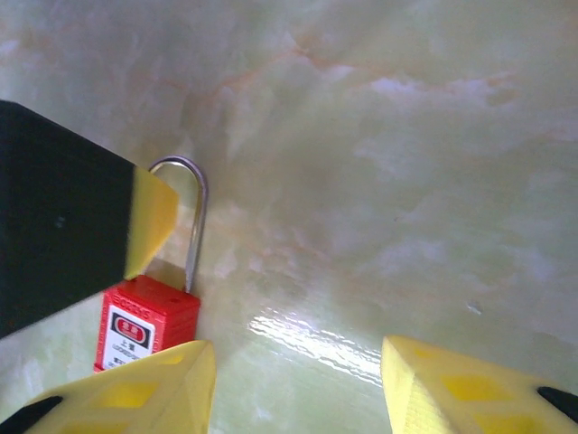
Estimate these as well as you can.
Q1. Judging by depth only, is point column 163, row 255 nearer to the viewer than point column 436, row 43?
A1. no

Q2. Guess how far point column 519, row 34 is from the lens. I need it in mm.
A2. about 98 millimeters

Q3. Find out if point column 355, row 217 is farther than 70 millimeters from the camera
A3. yes

